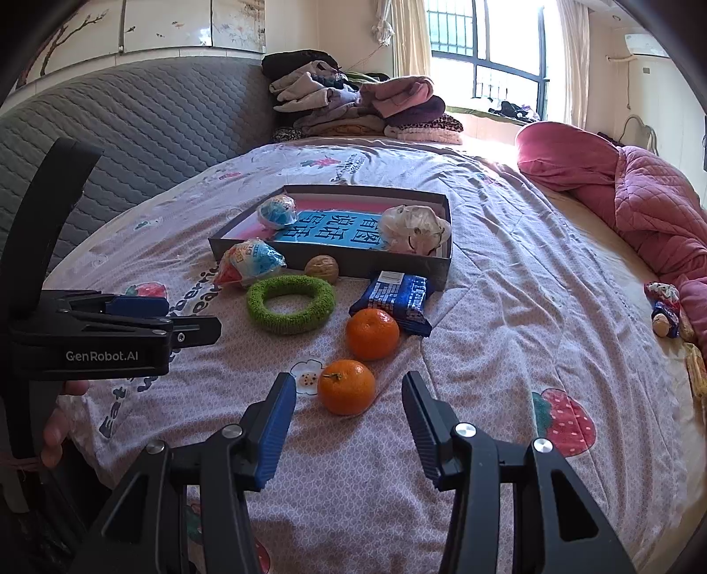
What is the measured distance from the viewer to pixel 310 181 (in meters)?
0.553

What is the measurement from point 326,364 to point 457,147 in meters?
1.185

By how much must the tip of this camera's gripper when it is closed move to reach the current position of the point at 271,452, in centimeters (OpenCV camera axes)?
(-2.7, 1.1, -5.1)

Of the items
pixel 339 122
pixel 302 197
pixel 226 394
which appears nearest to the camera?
pixel 226 394

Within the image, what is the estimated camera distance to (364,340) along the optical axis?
0.630 feet

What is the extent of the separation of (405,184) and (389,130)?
827 millimetres

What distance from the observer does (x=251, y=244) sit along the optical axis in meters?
0.252

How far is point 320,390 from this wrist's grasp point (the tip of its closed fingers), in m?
0.049

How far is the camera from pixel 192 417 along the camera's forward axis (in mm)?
164

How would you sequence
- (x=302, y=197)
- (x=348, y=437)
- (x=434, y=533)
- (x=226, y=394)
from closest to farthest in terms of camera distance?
(x=434, y=533) → (x=348, y=437) → (x=226, y=394) → (x=302, y=197)

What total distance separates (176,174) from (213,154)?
0.732 ft

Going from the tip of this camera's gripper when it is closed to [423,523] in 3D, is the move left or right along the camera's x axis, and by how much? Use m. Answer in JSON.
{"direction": "right", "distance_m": 0.040}

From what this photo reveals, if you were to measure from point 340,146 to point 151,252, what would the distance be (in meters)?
0.747

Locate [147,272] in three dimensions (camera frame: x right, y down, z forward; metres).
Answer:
(-0.300, -0.054, 0.317)

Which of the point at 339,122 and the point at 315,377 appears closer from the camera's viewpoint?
the point at 315,377

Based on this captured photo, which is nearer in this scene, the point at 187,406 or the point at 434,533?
the point at 434,533

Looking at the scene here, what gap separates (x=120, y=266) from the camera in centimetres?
33.2

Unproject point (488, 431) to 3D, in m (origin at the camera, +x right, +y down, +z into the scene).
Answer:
(0.092, 0.081, 0.150)

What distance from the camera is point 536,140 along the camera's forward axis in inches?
23.38

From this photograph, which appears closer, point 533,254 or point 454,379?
point 454,379

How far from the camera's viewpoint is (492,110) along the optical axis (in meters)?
2.032

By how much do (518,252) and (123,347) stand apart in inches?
15.42

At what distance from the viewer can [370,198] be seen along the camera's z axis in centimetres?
44.3

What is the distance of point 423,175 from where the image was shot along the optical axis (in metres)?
0.573

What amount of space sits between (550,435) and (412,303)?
0.154 meters

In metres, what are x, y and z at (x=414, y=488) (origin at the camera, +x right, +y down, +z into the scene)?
(0.037, 0.105, 0.131)

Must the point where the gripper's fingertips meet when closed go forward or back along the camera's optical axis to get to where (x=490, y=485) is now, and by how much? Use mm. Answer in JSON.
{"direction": "back", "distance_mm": 78}
